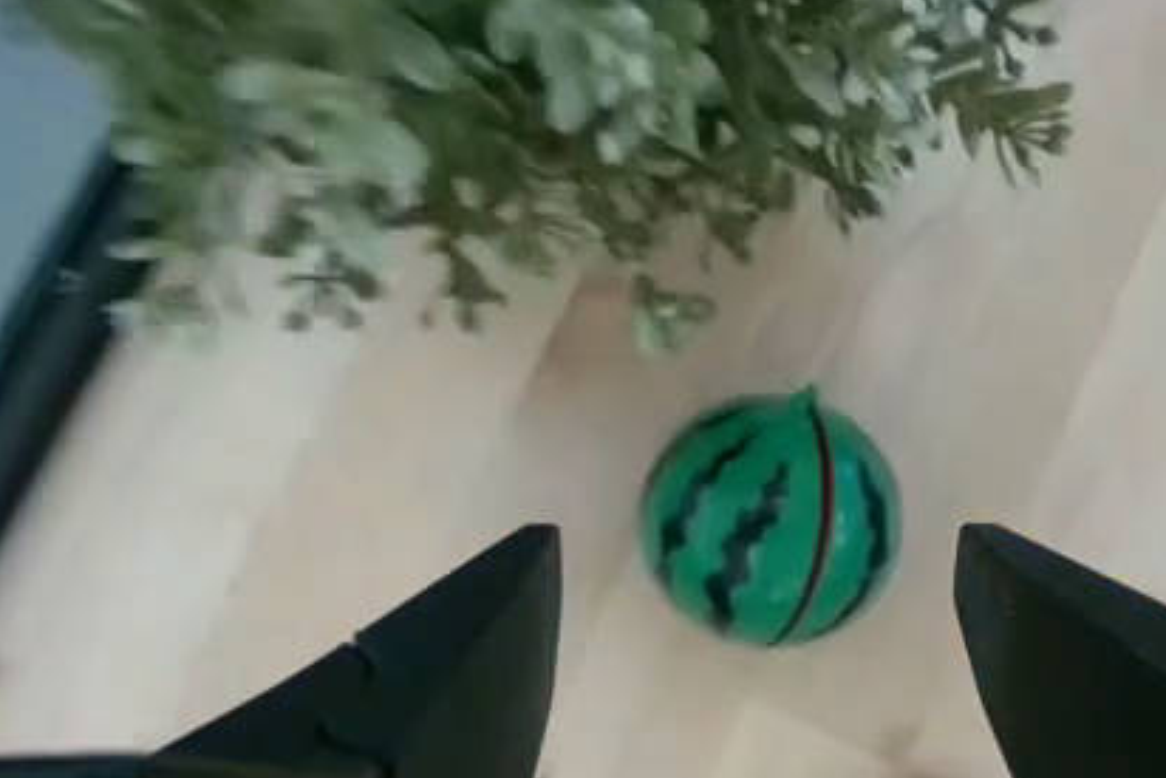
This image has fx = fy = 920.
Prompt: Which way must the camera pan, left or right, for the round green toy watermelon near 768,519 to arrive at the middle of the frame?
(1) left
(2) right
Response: (2)

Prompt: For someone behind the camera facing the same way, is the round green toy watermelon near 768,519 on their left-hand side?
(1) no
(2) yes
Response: (1)

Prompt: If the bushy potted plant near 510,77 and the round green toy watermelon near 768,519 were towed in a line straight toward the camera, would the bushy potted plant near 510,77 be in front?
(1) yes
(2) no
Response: (1)

